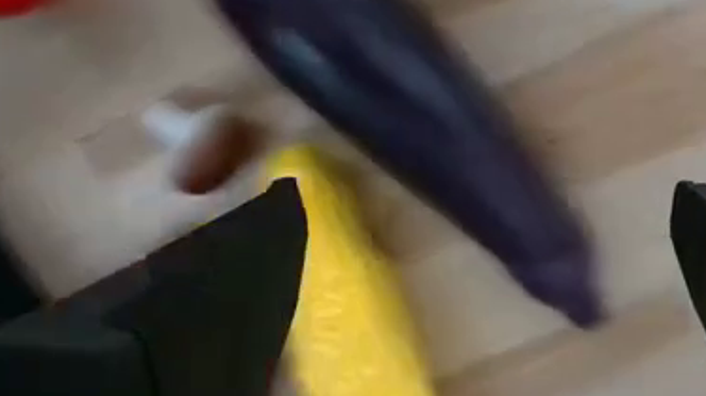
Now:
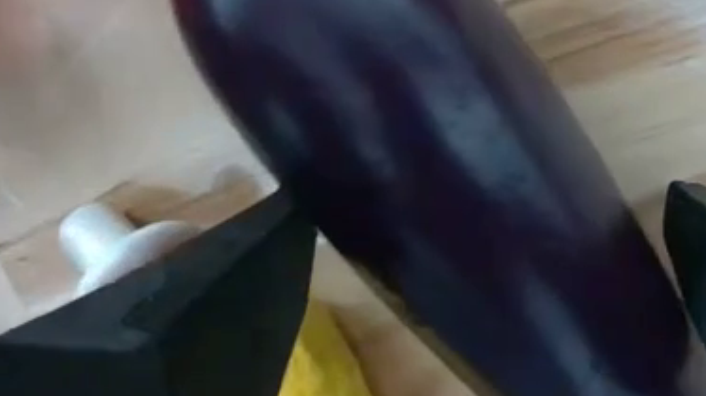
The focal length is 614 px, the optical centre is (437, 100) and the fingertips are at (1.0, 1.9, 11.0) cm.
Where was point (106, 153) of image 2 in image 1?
[169, 66]
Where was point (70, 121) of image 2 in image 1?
[142, 46]
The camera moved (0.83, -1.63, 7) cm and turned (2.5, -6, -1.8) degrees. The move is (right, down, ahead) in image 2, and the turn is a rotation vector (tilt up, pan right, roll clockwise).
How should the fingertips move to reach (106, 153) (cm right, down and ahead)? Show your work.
Match in image 1: (169, 66)
Lens distortion: small
Without the rotation = (169, 66) rotated by (-2.5, 6, 1.8) degrees = (244, 87)
Parallax in x = 244 - 106 = 138 px
Pixels from centre = 244 - 437 = -193 px
Depth = (focal length * move right - pixels from centre * move ahead) / parallax = (614 * 0.83 - (-193) * 7) / 138 = (509.62 - (-1351)) / 138 = 1860.62 / 138 = 13.5 cm
Right of the camera = (x - centre x) * depth / focal length = (106 - 437) * 13.5 / 614 = -7.3 cm
Down from the camera = (y - centre y) * depth / focal length = (153 - 100) * 13.5 / 614 = 1.2 cm
From the fingertips = (right, down, depth) - fingertips = (-7.3, 1.2, 13.5) - (1.0, 1.9, 11.0) = (-8.3, -0.7, 2.5) cm
Between the fingers? no
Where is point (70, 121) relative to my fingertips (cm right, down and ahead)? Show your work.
Match in image 1: (142, 46)
Lens distortion: small
Without the rotation = (142, 46) rotated by (-2.5, 6, 1.8) degrees = (220, 67)
Parallax in x = 220 - 70 = 150 px
Pixels from centre = 220 - 437 = -217 px
Depth = (focal length * move right - pixels from centre * move ahead) / parallax = (614 * 0.83 - (-217) * 7) / 150 = (509.62 - (-1519)) / 150 = 2028.62 / 150 = 13.5 cm
Right of the camera = (x - centre x) * depth / focal length = (70 - 437) * 13.5 / 614 = -8.1 cm
Down from the camera = (y - centre y) * depth / focal length = (121 - 100) * 13.5 / 614 = 0.5 cm
From the fingertips = (right, down, depth) - fingertips = (-8.1, 0.5, 13.5) - (1.0, 1.9, 11.0) = (-9.1, -1.4, 2.5) cm
Between the fingers? no
